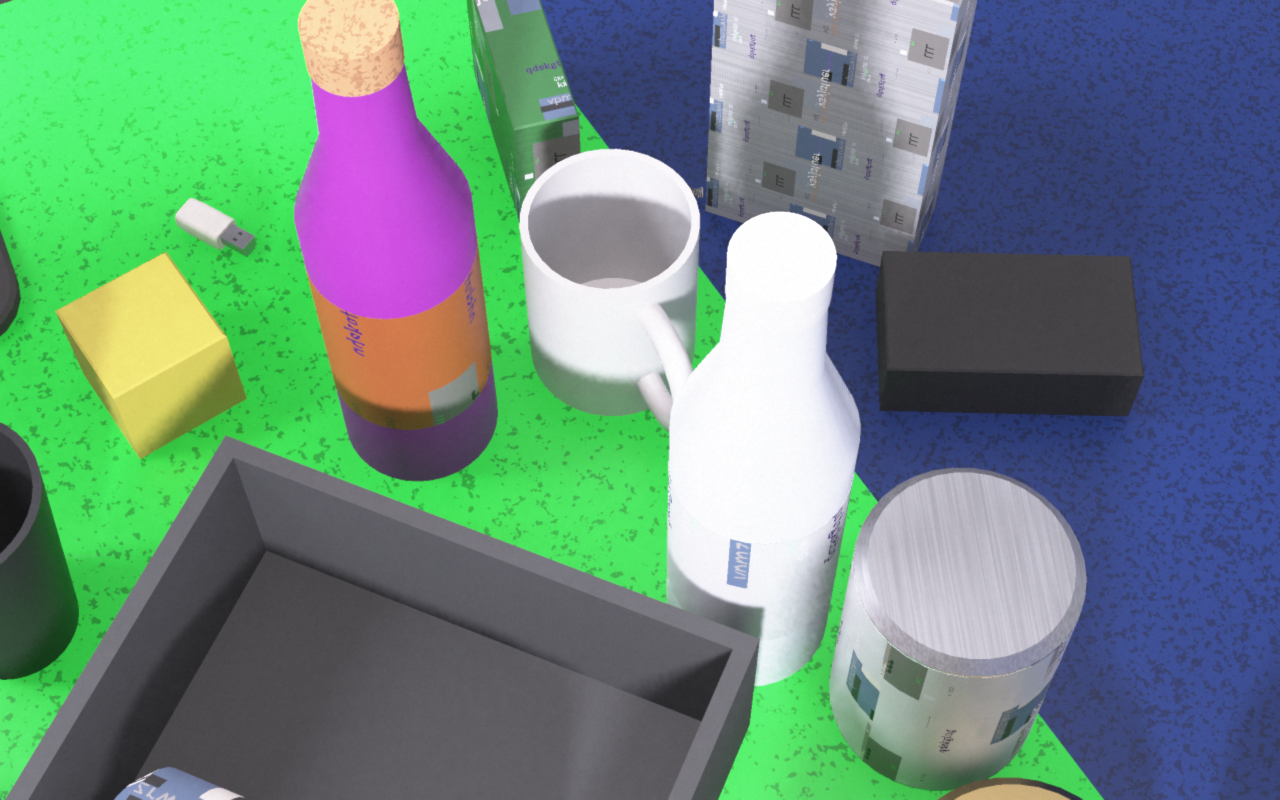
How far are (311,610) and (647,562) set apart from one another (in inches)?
4.98

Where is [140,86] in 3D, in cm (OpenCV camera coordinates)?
(-21.8, -13.7, 89.1)

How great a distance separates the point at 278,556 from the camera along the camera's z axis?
770mm

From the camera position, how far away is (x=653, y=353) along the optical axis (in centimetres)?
77.3

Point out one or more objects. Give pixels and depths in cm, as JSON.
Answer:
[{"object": "box", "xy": [522, 90], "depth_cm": 79.9}, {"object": "bottle", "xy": [391, 254], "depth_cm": 66.6}]

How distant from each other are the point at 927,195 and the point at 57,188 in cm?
36.4

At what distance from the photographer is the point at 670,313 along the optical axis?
758mm

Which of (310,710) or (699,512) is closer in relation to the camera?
(699,512)

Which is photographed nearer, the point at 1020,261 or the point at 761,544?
the point at 761,544

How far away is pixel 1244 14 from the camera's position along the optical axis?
91.1 centimetres

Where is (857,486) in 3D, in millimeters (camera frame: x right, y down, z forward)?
(84, 33, 788)

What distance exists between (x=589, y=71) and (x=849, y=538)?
251mm

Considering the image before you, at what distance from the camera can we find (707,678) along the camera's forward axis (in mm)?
701

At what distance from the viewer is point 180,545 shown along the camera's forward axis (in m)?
0.69

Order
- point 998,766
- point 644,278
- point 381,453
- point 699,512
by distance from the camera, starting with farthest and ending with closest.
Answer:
point 644,278
point 381,453
point 998,766
point 699,512

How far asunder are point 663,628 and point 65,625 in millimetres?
225

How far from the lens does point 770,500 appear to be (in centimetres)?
62.5

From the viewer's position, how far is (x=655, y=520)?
2.563ft
